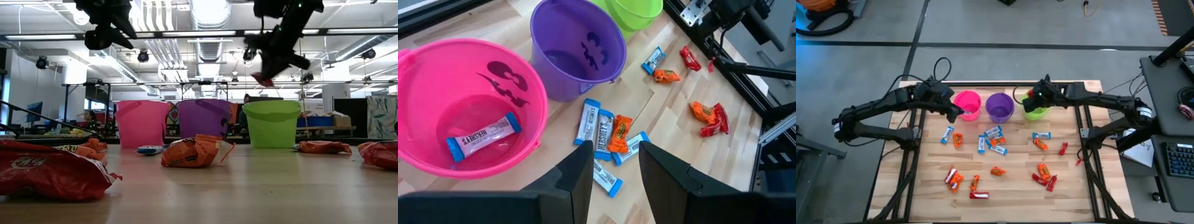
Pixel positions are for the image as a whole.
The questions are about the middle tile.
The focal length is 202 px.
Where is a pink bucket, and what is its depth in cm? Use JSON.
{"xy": [435, 99], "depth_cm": 25.1}
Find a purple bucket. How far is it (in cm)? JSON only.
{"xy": [578, 50], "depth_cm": 39.4}
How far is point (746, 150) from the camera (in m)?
0.572
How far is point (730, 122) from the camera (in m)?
0.580
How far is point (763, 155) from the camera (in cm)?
74.0
